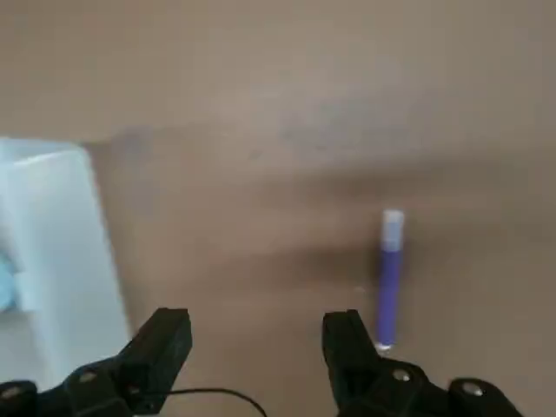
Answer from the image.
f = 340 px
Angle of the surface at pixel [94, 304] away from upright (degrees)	90
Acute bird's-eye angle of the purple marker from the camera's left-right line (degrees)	89
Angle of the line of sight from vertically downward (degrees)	15
